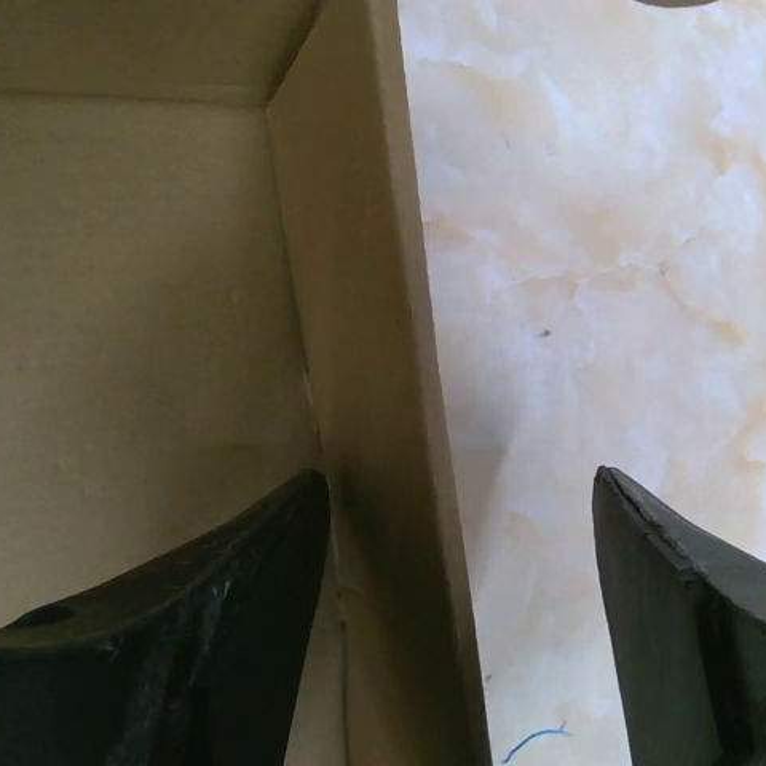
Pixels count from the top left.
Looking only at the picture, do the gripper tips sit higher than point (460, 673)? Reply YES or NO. YES.
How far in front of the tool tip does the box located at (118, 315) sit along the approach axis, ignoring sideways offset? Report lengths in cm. Estimated 2.2 cm.
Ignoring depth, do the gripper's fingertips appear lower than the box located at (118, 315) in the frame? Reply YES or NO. YES.
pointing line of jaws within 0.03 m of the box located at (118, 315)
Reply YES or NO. NO
